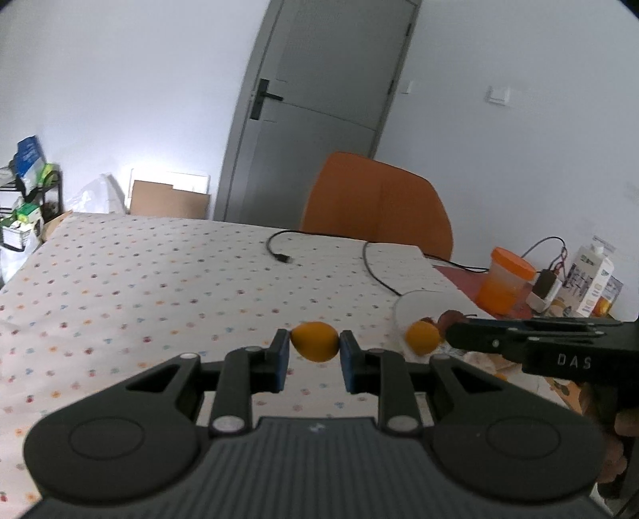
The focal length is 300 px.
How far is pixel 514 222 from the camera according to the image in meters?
0.894

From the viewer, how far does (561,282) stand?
0.564 meters

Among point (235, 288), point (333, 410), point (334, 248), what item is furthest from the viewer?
point (334, 248)

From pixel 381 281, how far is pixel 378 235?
1.298ft

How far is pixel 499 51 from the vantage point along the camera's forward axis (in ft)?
2.773

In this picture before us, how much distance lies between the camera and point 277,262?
1.406 ft

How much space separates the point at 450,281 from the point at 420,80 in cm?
139.7

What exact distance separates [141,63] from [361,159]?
4.415 ft

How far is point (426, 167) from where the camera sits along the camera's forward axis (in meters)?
1.348

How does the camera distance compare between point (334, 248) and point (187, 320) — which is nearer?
point (187, 320)

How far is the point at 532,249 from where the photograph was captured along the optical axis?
0.821 metres

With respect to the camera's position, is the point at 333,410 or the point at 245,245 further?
the point at 245,245

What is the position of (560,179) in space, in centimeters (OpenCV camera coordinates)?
(80.4, -29.0, 70.4)

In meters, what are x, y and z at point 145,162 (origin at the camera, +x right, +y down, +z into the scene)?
(-0.956, -0.580, 1.376)

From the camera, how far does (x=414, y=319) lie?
347mm

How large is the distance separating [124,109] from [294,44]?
992 millimetres

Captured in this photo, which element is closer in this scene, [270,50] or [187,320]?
[187,320]

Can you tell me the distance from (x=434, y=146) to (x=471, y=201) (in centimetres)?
37.9

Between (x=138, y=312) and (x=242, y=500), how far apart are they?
271mm

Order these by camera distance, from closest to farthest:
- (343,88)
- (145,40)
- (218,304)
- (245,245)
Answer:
(218,304) → (245,245) → (145,40) → (343,88)

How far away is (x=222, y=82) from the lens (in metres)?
1.308

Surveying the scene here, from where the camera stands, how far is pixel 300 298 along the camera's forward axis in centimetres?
35.9

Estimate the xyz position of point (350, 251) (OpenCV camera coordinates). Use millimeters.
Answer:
(61, -28, 540)
